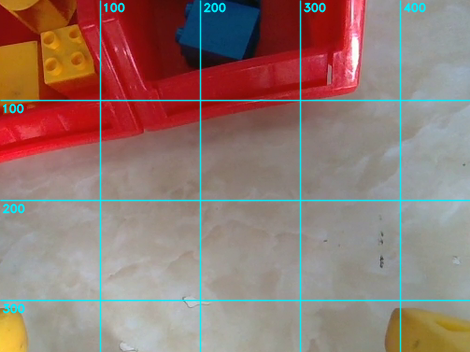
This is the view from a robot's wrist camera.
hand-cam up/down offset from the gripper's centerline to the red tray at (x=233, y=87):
Up: 36 millimeters
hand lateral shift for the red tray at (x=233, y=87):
Right: 15 millimeters
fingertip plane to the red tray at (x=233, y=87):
130 millimeters
